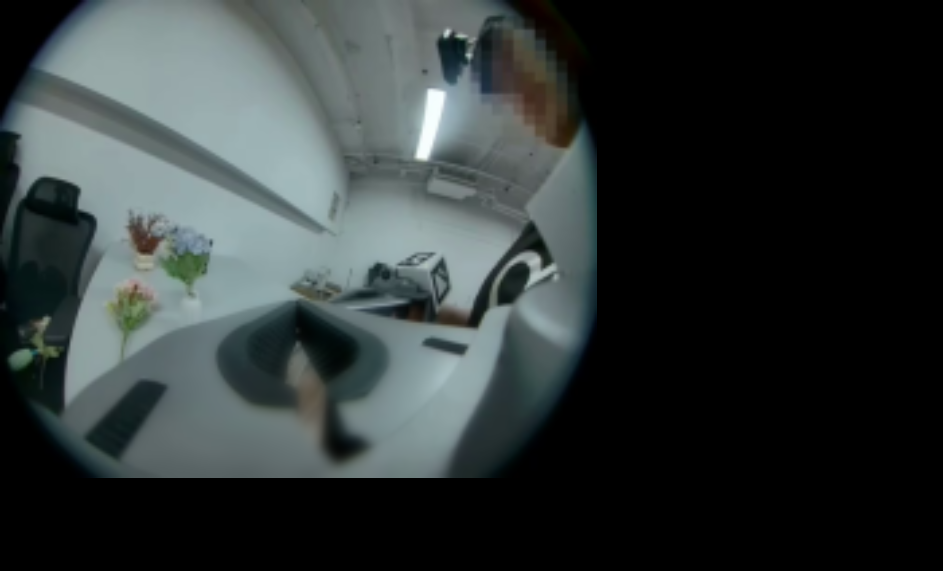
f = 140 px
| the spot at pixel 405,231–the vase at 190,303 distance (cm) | 335 |
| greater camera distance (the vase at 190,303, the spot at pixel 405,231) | spot at pixel 405,231 |
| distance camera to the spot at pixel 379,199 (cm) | 287 |
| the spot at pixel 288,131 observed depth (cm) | 128 |
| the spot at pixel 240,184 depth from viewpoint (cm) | 118 |
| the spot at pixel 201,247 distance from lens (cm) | 30 |
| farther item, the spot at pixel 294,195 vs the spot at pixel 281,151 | spot at pixel 294,195 |
